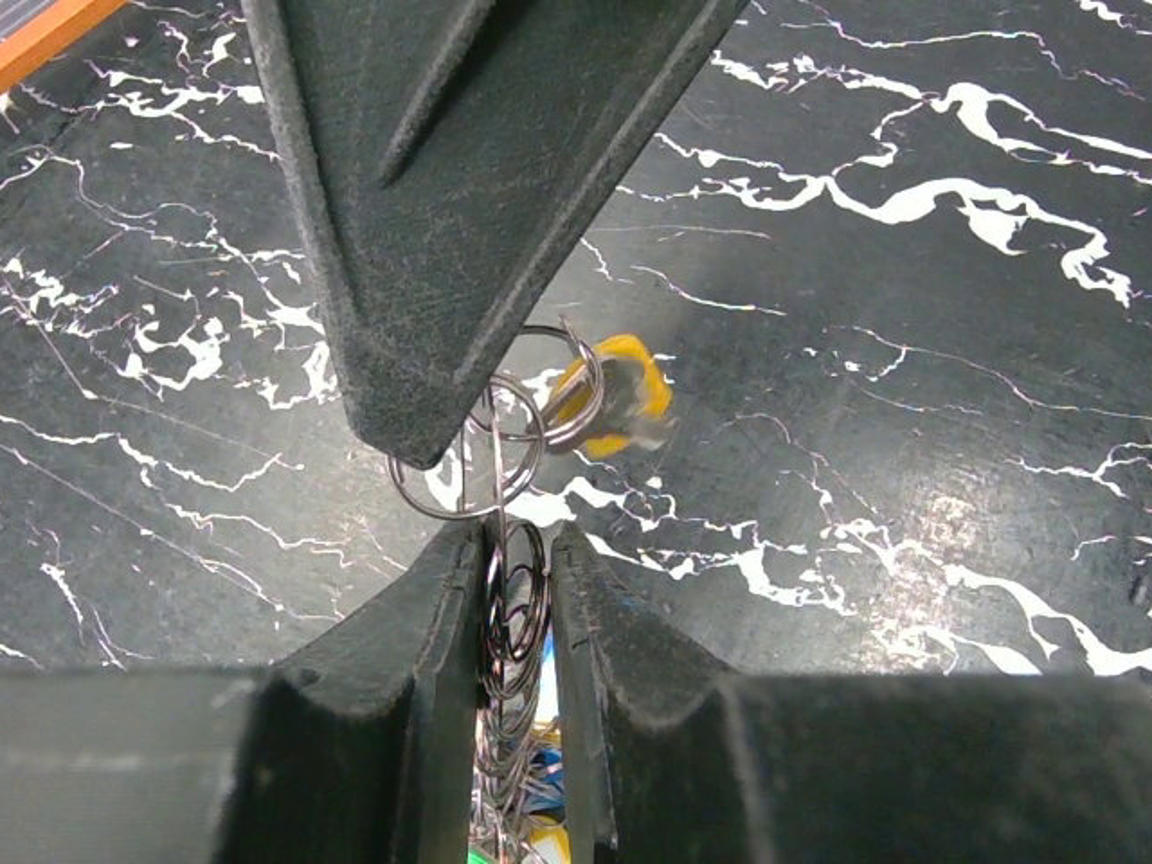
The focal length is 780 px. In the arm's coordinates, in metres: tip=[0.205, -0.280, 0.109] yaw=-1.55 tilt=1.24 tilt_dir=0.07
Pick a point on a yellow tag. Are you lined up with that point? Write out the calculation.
Yellow tag: pixel (620, 346)
Going straight down, the gripper lands at: (517, 532)
Gap right in the picture ≈ 0.020 m
Gap up in the picture ≈ 0.085 m
Picture right, in the arm's axes = (cos(yaw), sin(yaw)) = (cos(-1.55), sin(-1.55)) = (0.021, -1.000)
Picture up, in the arm's axes = (-sin(yaw), cos(yaw)) = (1.000, 0.021)
Move = gap right × picture right + gap up × picture up = 0.020 × (0.021, -1.000) + 0.085 × (1.000, 0.021) = (0.085, -0.018) m
Target = tip + move = (0.205, -0.280) + (0.085, -0.018) = (0.290, -0.298) m
Length of the move = √(0.085² + (-0.018)²) = 0.087 m
Lined up (within 0.02 m)? 0.087 ≥ 0.02, so no
